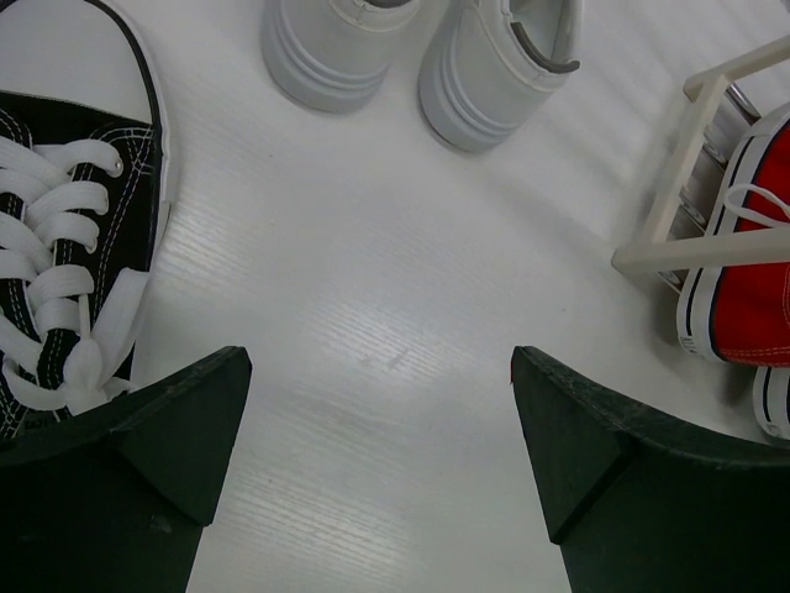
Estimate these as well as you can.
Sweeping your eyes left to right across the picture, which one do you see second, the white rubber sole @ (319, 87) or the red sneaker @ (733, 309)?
The red sneaker
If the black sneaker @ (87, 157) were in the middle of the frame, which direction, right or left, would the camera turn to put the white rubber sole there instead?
Right
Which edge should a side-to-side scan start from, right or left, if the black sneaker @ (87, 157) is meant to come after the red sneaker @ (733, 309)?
Right
